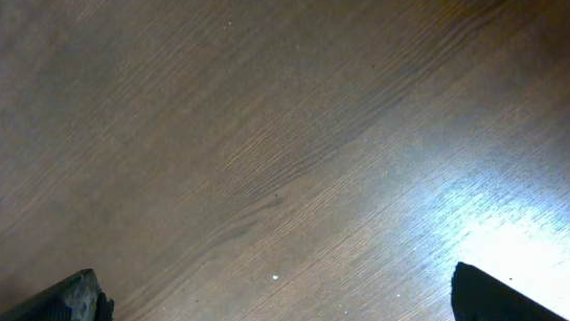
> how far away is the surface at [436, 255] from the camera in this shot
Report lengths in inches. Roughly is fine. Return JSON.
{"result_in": 14}
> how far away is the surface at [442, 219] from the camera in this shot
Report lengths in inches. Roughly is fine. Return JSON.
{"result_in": 14}
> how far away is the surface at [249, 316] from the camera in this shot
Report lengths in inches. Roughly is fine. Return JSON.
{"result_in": 15}
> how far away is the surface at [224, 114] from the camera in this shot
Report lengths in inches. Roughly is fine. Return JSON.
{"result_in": 14}
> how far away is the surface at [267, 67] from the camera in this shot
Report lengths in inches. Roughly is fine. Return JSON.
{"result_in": 13}
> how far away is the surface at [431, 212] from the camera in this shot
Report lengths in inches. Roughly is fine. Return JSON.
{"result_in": 14}
